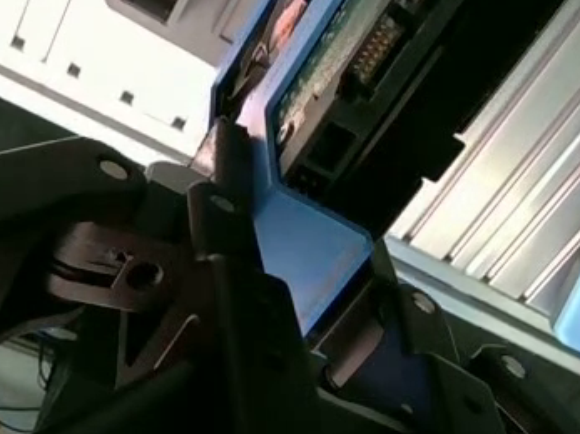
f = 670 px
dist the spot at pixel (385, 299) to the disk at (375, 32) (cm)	5.2
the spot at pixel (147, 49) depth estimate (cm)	43.9
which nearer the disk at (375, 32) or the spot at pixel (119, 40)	disk at (375, 32)
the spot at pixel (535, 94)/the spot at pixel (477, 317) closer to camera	spot at pixel (535, 94)
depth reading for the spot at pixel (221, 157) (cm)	14.7
